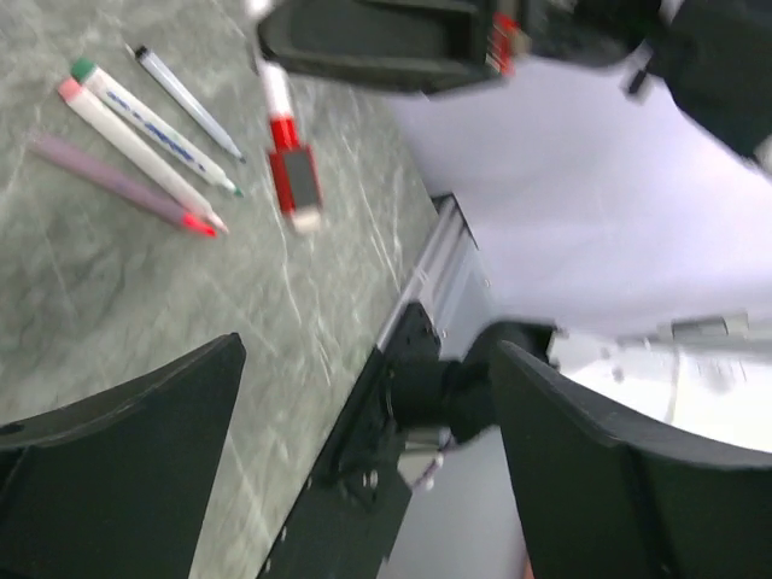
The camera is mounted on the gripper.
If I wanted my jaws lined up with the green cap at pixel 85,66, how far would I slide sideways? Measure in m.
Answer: 0.150 meters to the left
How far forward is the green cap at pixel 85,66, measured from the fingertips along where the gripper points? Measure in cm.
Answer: about 15.9 centimeters
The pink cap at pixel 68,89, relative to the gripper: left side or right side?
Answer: left
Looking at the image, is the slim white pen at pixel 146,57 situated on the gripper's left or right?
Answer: left
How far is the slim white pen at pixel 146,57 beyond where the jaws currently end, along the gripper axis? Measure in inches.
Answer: about 7.7 inches
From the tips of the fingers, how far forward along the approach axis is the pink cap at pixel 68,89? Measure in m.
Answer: about 0.142 meters
